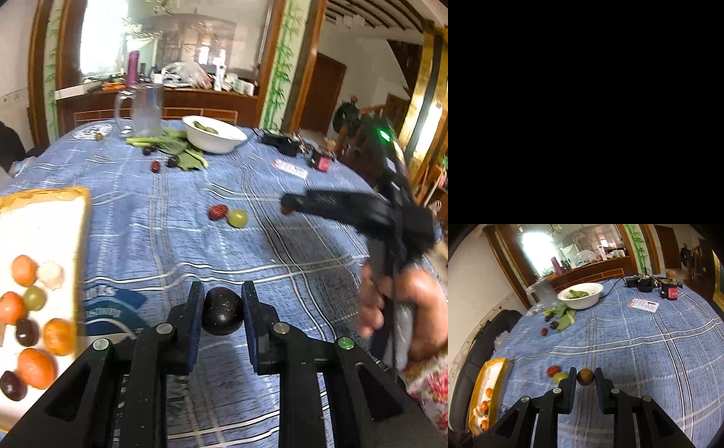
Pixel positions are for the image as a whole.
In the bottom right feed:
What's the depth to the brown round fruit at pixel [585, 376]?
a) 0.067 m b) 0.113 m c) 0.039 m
b)
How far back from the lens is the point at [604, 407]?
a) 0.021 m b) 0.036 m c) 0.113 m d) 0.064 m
d)
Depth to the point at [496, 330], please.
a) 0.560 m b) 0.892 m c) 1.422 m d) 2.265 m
b)
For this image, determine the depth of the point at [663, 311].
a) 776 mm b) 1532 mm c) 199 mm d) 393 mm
c)
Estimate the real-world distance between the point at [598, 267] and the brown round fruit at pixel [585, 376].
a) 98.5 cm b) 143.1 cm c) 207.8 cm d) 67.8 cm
a)
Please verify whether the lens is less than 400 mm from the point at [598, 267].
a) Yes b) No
b)
